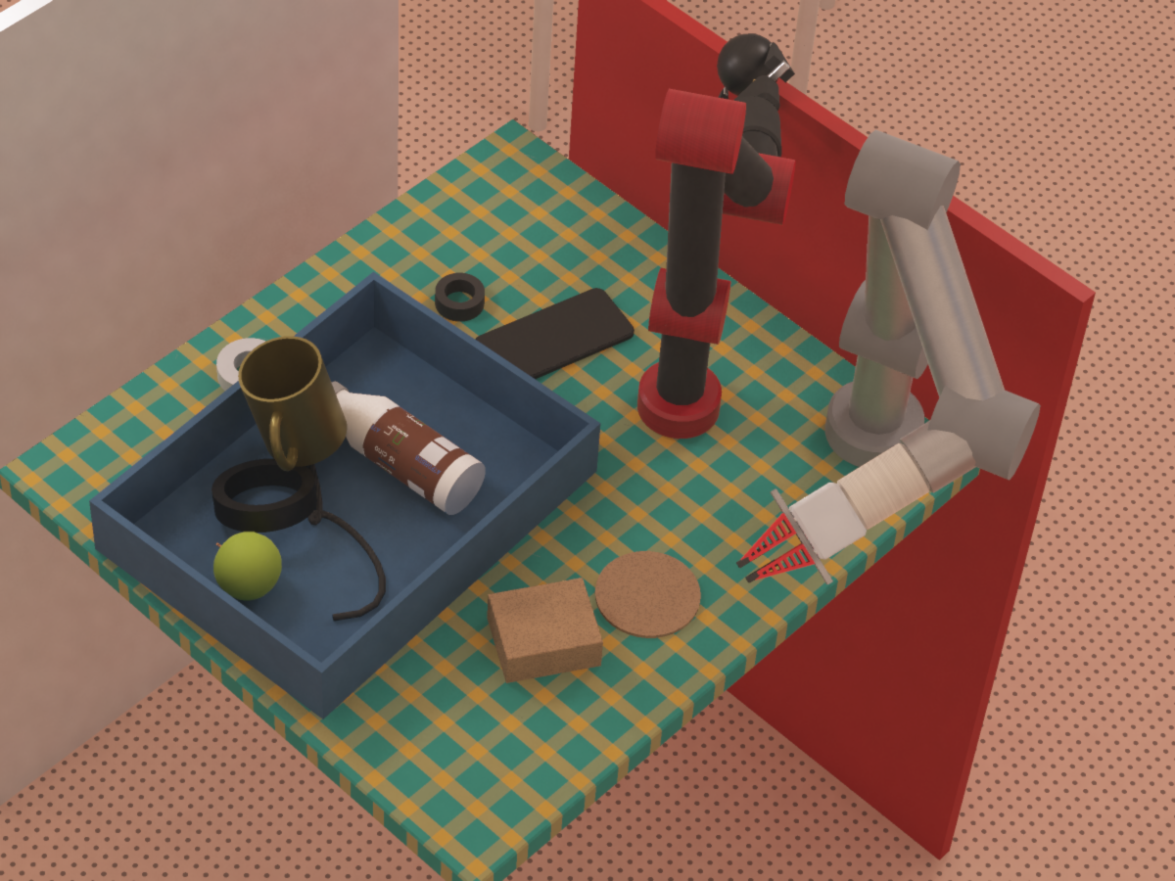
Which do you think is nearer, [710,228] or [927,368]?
[710,228]

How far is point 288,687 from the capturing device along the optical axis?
2.858 m

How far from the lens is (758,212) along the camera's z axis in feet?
9.593

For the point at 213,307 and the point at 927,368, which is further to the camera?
the point at 213,307

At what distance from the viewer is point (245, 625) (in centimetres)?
284.0

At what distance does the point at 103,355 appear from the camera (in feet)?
11.139

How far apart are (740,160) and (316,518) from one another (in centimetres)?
56.2

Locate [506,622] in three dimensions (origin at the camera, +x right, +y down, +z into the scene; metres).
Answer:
(-0.076, 0.171, 2.882)

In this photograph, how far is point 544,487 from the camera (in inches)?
117.06

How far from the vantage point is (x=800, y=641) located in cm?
376.2

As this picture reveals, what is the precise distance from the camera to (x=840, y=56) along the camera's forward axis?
4736 mm

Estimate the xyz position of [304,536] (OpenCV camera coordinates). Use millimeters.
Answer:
(-276, 94, 2981)

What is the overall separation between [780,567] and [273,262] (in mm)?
1014

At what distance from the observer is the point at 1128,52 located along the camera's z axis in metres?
4.774

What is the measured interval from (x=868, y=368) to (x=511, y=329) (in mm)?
392

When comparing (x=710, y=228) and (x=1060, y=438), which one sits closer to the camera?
(x=710, y=228)

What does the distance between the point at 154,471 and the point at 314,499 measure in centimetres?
15.7
